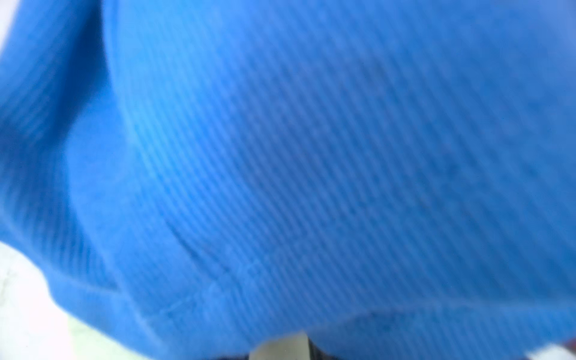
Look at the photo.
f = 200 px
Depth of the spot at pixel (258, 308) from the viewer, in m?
0.040 meters
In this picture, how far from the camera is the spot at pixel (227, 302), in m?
0.041 meters
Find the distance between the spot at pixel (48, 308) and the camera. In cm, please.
9.1 centimeters
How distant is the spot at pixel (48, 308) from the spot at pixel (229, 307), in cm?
11.1 centimeters
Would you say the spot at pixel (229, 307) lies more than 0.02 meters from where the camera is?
yes
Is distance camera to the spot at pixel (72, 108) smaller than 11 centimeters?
yes
